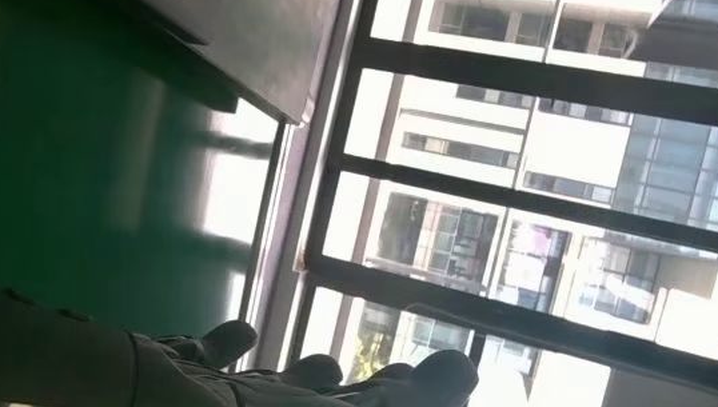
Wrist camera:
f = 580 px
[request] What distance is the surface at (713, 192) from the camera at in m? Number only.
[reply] 2.28
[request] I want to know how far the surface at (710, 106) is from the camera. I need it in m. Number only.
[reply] 2.32
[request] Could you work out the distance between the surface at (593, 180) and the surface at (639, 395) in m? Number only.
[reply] 0.84
